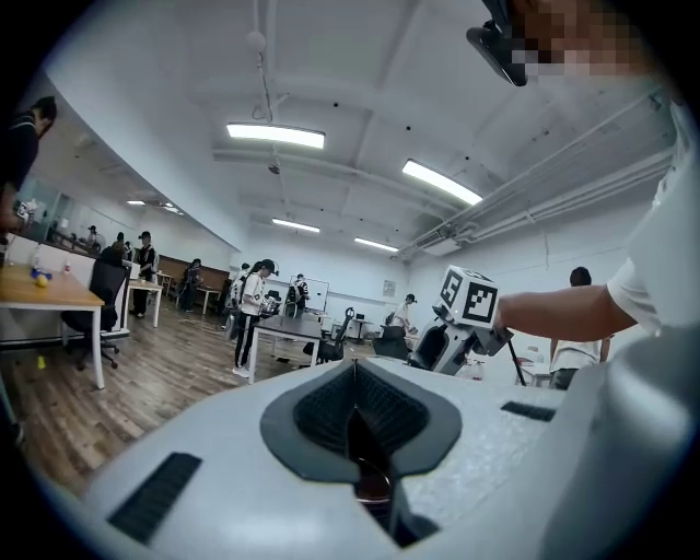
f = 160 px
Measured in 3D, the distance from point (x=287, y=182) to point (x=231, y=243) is 8.3 feet.
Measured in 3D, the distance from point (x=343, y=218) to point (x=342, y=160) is 6.2 feet.
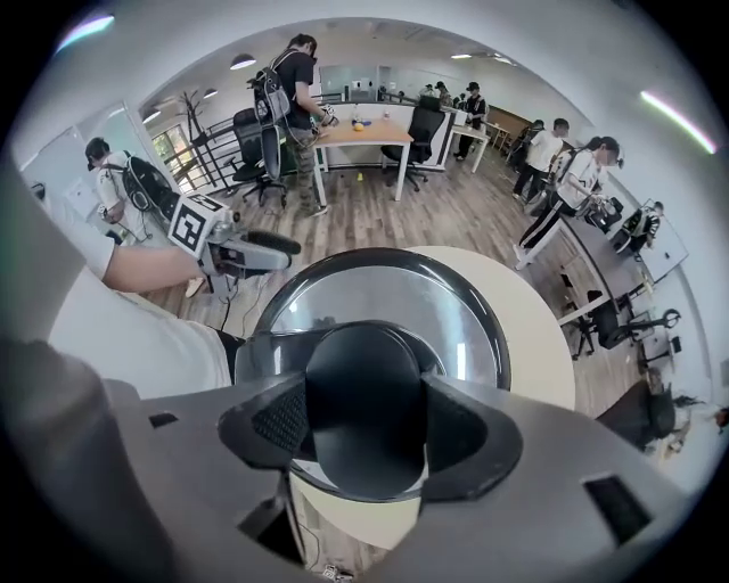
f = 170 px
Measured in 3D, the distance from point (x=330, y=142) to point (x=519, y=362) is 6.6 feet.
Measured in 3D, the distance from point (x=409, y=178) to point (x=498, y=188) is 6.3 feet.
